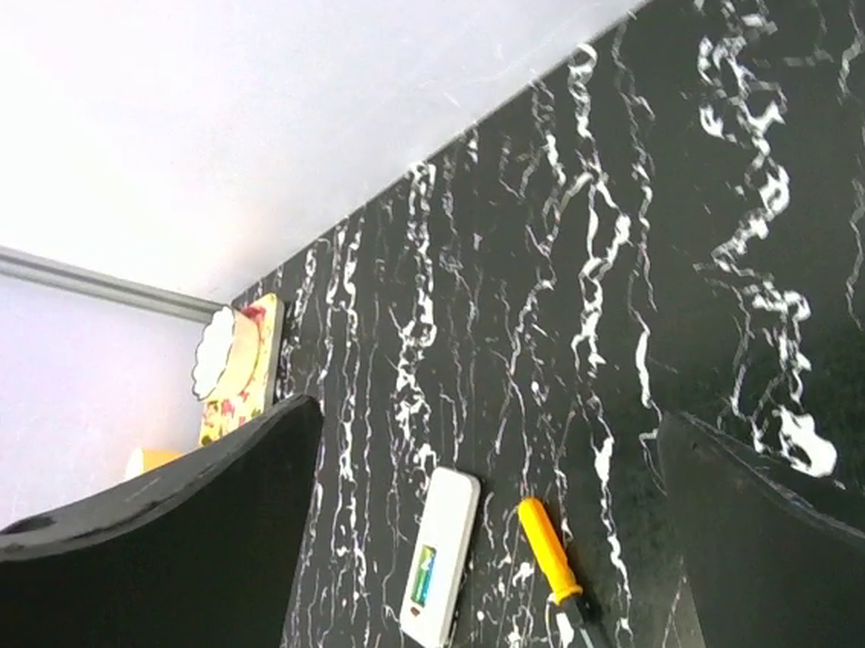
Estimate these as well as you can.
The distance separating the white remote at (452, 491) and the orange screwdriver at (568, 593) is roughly 12.8 centimeters.
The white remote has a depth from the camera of 46.7 centimeters.
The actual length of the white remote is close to 13.3 centimeters.
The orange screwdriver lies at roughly 37.6 centimeters from the camera.
